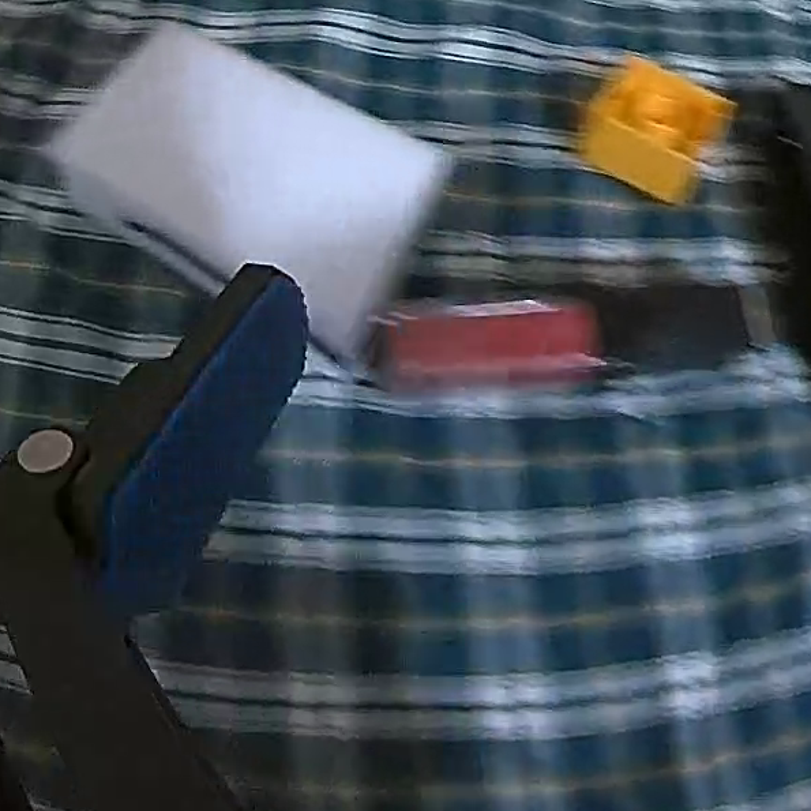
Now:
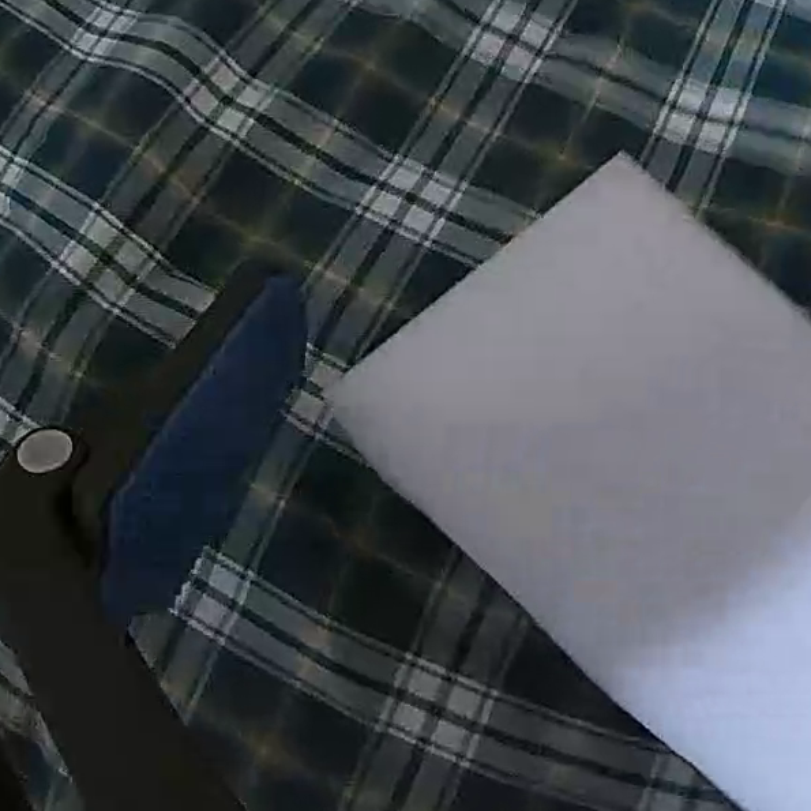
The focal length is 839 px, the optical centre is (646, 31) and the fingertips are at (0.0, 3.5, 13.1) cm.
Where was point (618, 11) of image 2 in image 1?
out of view
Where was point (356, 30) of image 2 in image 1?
[28, 29]
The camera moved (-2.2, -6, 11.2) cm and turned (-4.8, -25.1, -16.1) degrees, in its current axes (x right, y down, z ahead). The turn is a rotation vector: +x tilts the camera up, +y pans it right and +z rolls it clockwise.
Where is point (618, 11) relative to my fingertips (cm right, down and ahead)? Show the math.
In image 1: out of view, so can't triangulate
Depth ≈ 16.7 cm
Right of the camera = (x - centre x) * depth / focal length = (618 - 646) * 16.7 / 839 = -0.6 cm
Down from the camera = (y - centre y) * depth / focal length = (11 - 31) * 16.7 / 839 = -0.4 cm
From the fingertips = (right, down, depth) - fingertips = (-0.6, -0.4, 16.7) - (0.0, 3.5, 13.1) = (-0.6, -3.9, 3.6) cm
Between the fingers? no
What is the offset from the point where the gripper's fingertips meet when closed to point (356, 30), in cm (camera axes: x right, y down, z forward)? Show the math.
In image 1: (28, 29)
Lens distortion: too large to triangulate
Depth ≈ 15.4 cm
Right of the camera ≈ -5.5 cm
Down from the camera ≈ 0.0 cm
From the fingertips = (right, down, depth) - fingertips = (-5.5, 0.0, 15.4) - (0.0, 3.5, 13.1) = (-5.5, -3.5, 2.3) cm
Between the fingers? no
